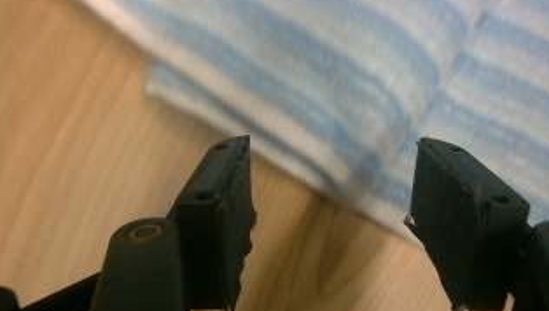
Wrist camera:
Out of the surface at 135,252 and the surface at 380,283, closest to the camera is the surface at 135,252.
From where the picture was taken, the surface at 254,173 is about 0.151 meters away.
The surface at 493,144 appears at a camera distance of 0.142 meters.
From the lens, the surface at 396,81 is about 0.146 meters away.
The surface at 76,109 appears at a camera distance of 0.160 meters.
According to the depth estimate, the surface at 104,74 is 0.161 meters from the camera.
